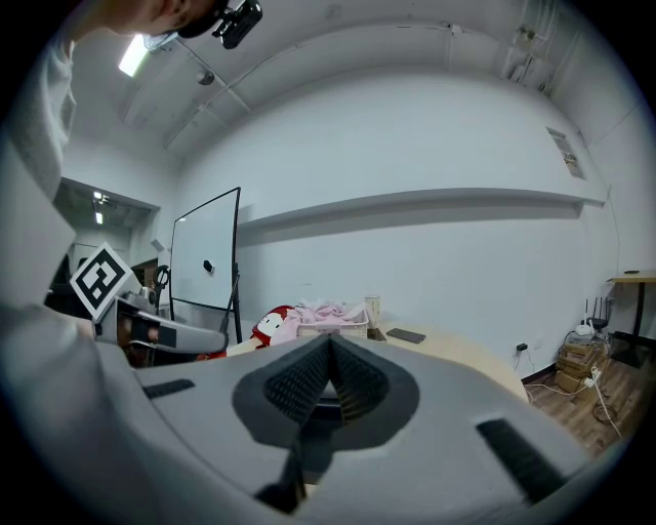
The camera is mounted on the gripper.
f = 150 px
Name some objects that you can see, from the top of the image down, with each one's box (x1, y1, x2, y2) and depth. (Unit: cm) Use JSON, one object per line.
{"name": "whiteboard", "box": [170, 188, 241, 310], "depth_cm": 106.9}
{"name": "beige cup", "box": [365, 295, 381, 329], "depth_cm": 76.7}
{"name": "pink cloth", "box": [271, 299, 366, 346], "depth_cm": 55.7}
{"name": "red plush toy", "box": [251, 306, 294, 350], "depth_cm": 55.4}
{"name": "white storage basket", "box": [297, 311, 369, 338], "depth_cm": 45.0}
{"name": "dark gray smartphone", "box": [386, 328, 426, 344], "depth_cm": 55.5}

